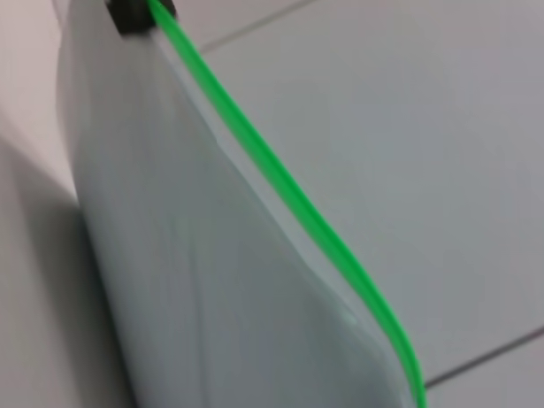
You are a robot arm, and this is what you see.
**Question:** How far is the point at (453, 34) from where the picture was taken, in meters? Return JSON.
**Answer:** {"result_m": 0.492}

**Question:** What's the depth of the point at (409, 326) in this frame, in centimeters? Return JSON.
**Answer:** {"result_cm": 39.6}

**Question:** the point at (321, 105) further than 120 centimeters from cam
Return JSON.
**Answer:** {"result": false}

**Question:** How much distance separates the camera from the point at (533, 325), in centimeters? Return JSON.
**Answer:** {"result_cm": 38.4}

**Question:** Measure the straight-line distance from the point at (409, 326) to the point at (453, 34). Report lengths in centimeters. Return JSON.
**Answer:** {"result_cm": 27.1}

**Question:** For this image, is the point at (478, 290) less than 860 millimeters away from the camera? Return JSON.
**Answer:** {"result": true}

